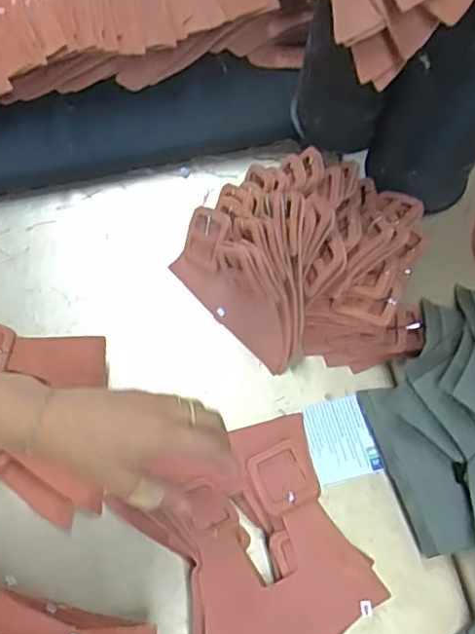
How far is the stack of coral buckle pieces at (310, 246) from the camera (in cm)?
56.2
